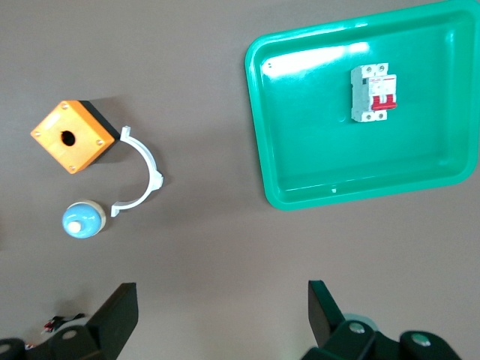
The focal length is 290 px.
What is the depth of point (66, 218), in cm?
46.3
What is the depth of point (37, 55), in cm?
42.8
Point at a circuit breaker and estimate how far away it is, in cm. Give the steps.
Location: (373, 88)
Edge pixels: (373, 65), (374, 120)
Apparent size = √((374 − 373)² + (120 − 65)²) = 55 px
Actual size ≈ 7.5 cm
Distance = focal length × actual size ÷ apparent size = 290 × 7.5 ÷ 55 = 39.5 cm
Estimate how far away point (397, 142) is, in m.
0.462
